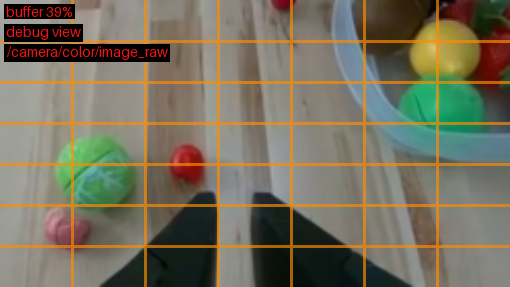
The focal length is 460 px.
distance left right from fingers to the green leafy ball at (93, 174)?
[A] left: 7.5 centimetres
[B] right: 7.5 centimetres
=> [A] left: 7.5 centimetres
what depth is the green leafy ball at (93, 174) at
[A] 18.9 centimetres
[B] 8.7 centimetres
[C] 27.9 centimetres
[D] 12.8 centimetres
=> [C] 27.9 centimetres
